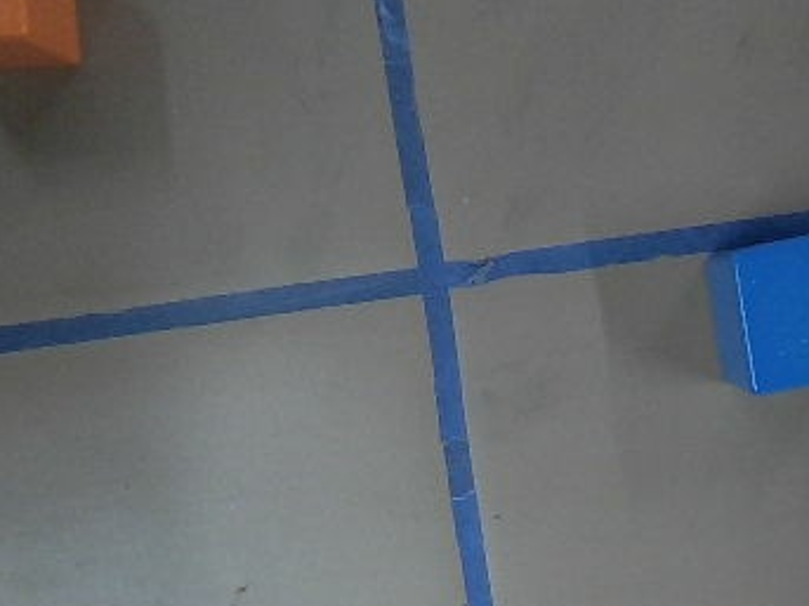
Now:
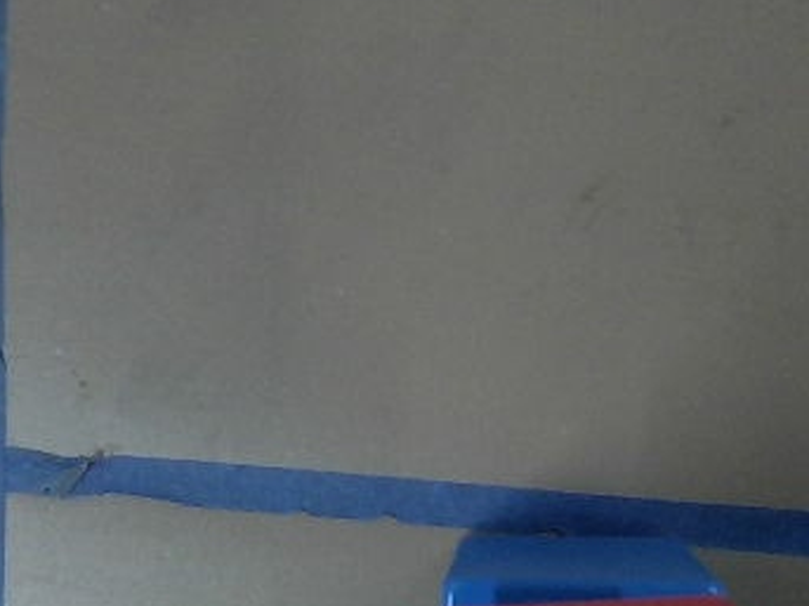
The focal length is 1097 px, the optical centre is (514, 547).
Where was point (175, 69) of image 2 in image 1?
[503, 24]
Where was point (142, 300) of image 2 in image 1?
[506, 160]
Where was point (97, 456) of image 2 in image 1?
[497, 256]
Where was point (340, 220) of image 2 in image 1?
[608, 89]
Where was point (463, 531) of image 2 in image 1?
[707, 254]
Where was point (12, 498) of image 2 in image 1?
[453, 291]
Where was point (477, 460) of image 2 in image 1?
[708, 210]
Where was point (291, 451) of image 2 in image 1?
[603, 228]
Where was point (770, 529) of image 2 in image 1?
out of view
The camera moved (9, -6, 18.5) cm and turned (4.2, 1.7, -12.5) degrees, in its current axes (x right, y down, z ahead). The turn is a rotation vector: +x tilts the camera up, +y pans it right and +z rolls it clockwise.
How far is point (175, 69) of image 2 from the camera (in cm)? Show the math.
In image 1: (503, 24)
Lens distortion: small
With the camera's turn undone = (503, 24) rotated by (-4.2, -1.7, 12.5) degrees = (573, 125)
Shift in x = 573 - 175 = 398 px
Pixels from centre = 573 - 514 = 59 px
Depth = (focal length * move right - pixels from centre * move ahead) / shift = (1097 * 9 - 59 * 18.5) / 398 = (9873 - 1091.5) / 398 = 8781.5 / 398 = 22.1 cm
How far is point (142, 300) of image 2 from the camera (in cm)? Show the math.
In image 1: (506, 160)
Lens distortion: small
With the camera's turn undone = (506, 160) rotated by (-4.2, -1.7, 12.5) degrees = (548, 252)
Shift in x = 548 - 142 = 406 px
Pixels from centre = 548 - 514 = 34 px
Depth = (focal length * move right - pixels from centre * move ahead) / shift = (1097 * 9 - 34 * 18.5) / 406 = (9873 - 629) / 406 = 9244 / 406 = 22.8 cm
